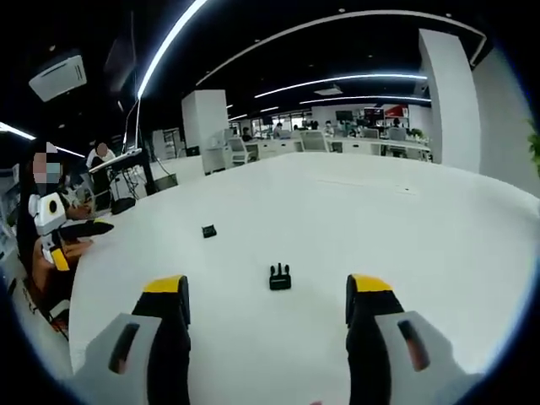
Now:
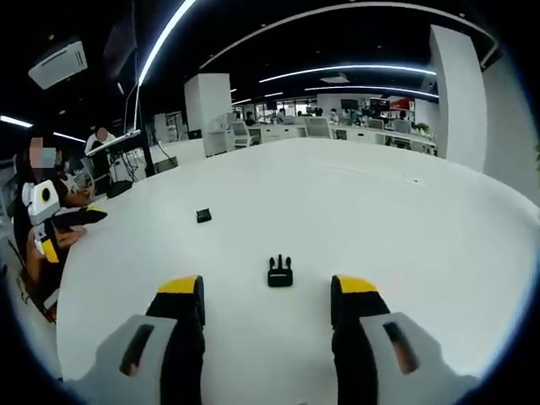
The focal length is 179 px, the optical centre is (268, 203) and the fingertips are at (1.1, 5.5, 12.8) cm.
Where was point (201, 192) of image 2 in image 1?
[203, 209]
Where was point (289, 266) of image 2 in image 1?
[288, 272]
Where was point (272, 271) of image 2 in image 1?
[273, 277]
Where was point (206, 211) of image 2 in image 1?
[211, 227]
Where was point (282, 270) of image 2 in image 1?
[281, 276]
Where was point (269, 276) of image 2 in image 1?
[270, 282]
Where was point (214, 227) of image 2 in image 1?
[219, 242]
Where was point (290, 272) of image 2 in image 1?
[289, 277]
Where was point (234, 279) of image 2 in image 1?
[239, 287]
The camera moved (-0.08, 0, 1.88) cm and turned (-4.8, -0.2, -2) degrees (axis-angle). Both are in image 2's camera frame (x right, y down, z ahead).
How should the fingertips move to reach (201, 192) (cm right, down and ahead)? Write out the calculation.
Match in image 1: (203, 209)
Lens distortion: small
Without the rotation = (203, 209) rotated by (4.8, 0.2, 2) degrees = (204, 192)
Disparity in x = 204 - 201 = 3 px, too small to triangulate
Depth: about 33.4 cm
Right of the camera: about -13.3 cm
Down from the camera: about -2.1 cm
From the fingertips = (right, down, depth) - fingertips = (-13.3, -2.1, 33.4) - (1.1, 5.5, 12.8) = (-14.4, -7.6, 20.6) cm
Is that point where the fingertips would close? no
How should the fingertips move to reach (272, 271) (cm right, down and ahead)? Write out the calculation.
Match in image 1: (273, 277)
Lens distortion: too large to triangulate
Depth: about 13.9 cm
Right of the camera: about 0.3 cm
Down from the camera: about 5.5 cm
From the fingertips = (right, down, depth) - fingertips = (0.3, 5.5, 13.9) - (1.1, 5.5, 12.8) = (-0.8, 0.0, 1.1) cm
Is that point where the fingertips would close? maybe
